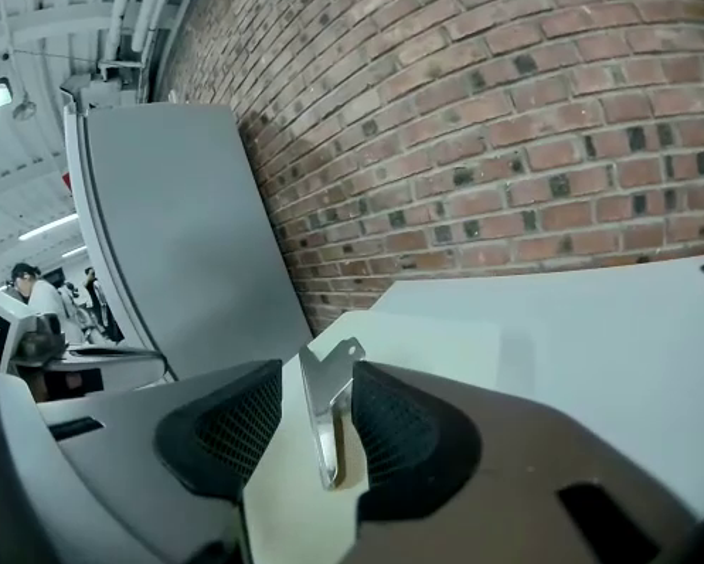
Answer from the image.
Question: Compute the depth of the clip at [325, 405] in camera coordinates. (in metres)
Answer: ~0.175 metres.

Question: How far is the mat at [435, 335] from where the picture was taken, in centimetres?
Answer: ~25.8 centimetres.

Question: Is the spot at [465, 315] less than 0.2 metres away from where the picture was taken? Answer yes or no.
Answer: No.

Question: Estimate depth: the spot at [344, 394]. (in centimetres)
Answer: ~17.9 centimetres.

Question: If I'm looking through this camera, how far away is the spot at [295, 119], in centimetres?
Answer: ~52.1 centimetres.

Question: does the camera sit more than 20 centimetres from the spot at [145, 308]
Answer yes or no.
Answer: Yes.

